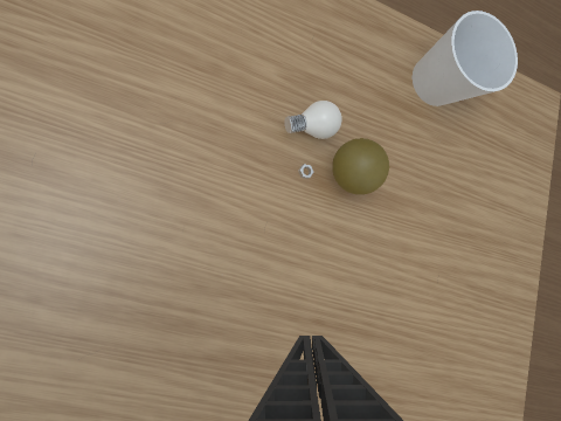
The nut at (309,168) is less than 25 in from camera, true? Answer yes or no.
Yes
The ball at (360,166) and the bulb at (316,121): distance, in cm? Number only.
6.3
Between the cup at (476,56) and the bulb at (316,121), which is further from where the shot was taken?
cup
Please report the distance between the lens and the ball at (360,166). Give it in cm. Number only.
40.0
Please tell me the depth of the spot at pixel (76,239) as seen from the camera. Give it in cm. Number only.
36.0
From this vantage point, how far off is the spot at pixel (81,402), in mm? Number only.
348
